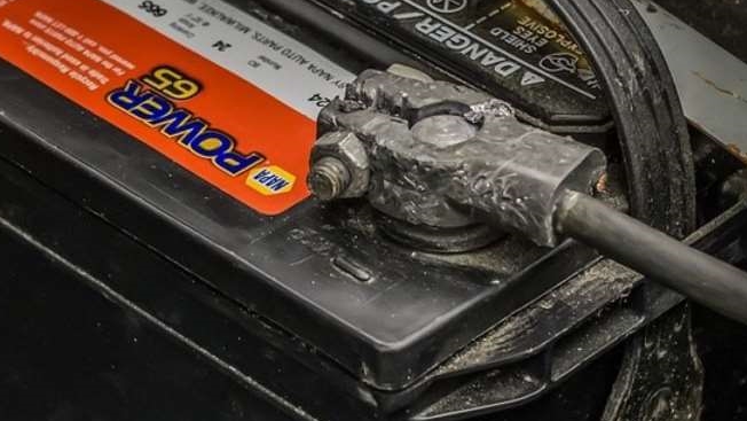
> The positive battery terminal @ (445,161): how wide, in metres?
0.04 m
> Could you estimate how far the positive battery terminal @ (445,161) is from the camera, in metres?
0.81 m
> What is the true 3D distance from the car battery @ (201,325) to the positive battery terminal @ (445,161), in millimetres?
83 mm
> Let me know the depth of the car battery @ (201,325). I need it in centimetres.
86 cm
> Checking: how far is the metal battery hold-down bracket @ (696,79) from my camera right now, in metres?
0.87 m
